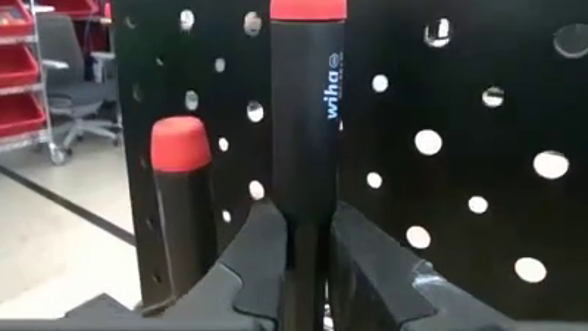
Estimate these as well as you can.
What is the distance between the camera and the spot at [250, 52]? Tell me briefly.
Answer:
The spot at [250, 52] is at a depth of 13.3 centimetres.
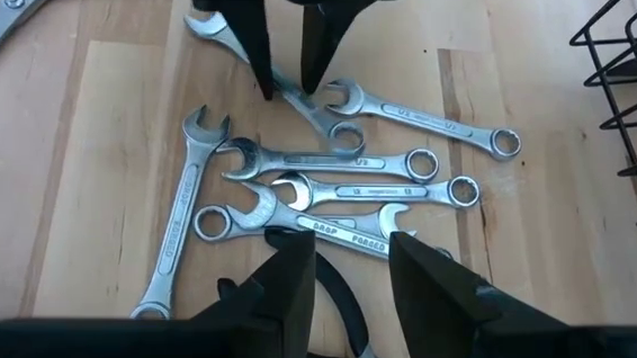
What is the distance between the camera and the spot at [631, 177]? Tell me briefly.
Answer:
The spot at [631, 177] is at a depth of 24.1 centimetres.
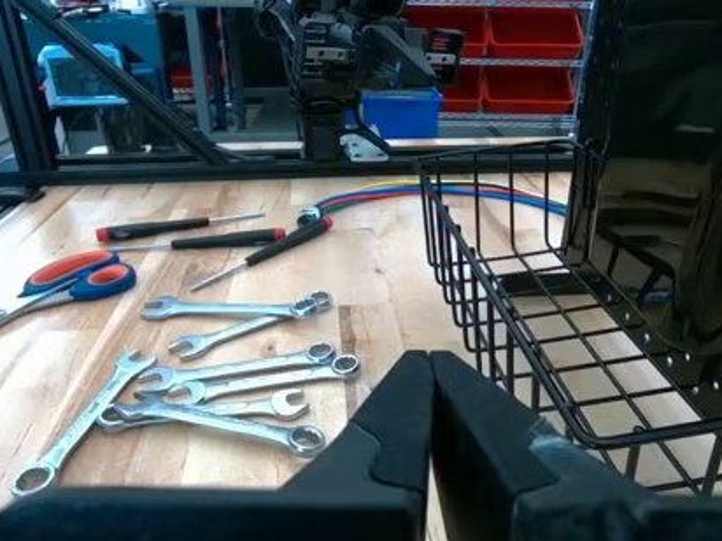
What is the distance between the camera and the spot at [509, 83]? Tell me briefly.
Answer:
The spot at [509, 83] is at a depth of 354.5 centimetres.
